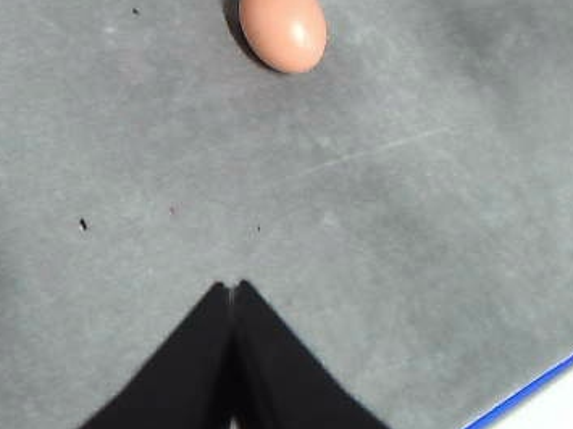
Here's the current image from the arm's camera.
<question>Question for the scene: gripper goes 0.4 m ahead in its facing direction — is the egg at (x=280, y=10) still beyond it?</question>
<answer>No</answer>
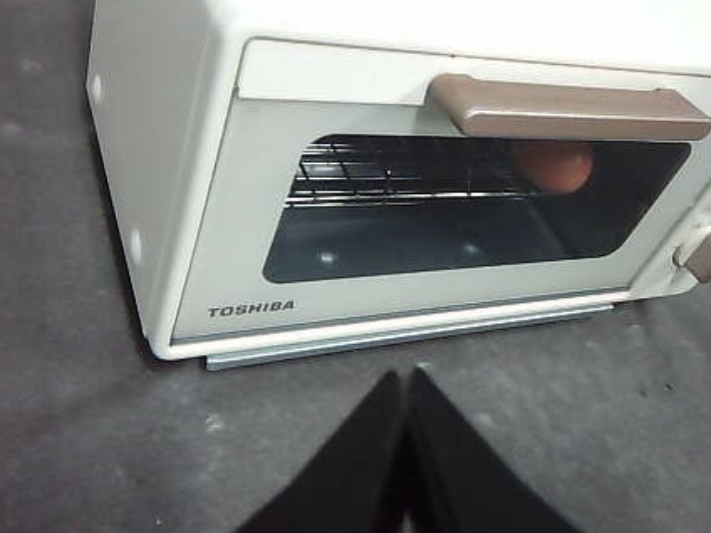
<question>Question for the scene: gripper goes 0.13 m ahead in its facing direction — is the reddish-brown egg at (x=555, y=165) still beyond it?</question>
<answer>Yes</answer>
